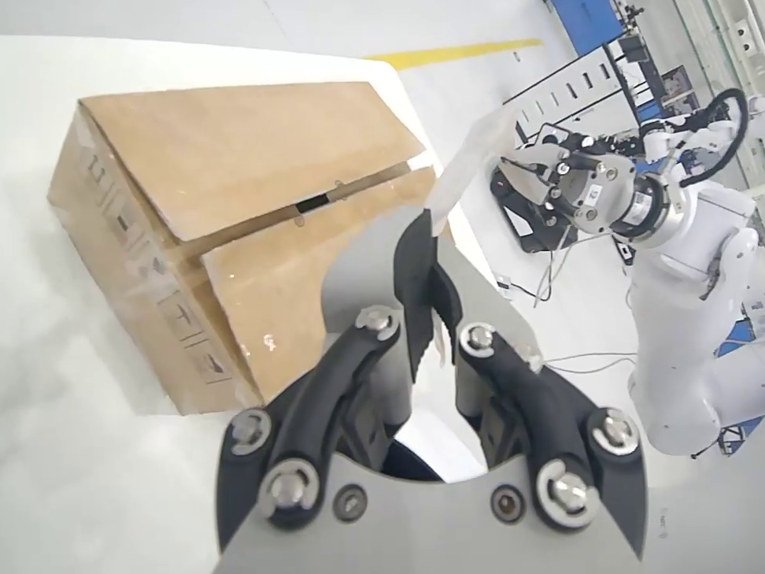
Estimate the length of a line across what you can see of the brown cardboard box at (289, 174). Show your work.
Physical span ≈ 34.1 cm
Edges: (106, 295), (389, 110)
Span in the image = √((389 - 106)² + (295 - 110)²) = 338 px
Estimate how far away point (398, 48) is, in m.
2.13
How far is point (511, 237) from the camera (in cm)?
249.4
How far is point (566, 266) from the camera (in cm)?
306.2
